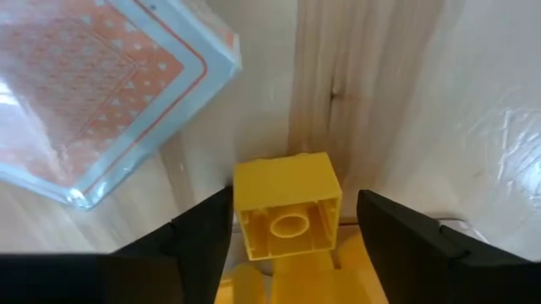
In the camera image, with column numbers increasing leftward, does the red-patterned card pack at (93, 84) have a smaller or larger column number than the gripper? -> larger
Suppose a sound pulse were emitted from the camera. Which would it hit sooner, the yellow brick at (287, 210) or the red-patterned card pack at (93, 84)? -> the red-patterned card pack
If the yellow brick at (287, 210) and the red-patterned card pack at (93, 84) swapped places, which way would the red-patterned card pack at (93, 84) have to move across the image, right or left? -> right
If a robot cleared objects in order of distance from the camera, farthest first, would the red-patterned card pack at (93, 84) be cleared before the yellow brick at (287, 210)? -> no
